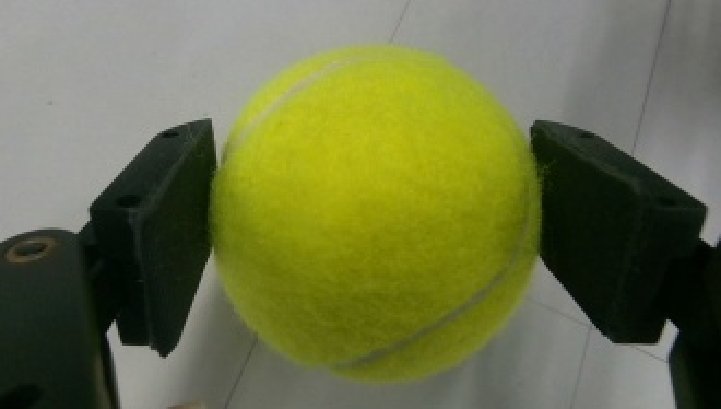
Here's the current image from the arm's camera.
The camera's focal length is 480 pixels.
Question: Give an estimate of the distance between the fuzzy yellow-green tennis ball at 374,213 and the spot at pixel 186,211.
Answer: 3.7 cm

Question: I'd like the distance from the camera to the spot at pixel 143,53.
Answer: 14.2 cm

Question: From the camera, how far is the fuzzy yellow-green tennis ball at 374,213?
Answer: 6.6 cm

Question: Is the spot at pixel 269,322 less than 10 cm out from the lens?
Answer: yes

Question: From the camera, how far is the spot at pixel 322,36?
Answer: 15.7 cm

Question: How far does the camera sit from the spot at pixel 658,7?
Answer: 19.2 cm

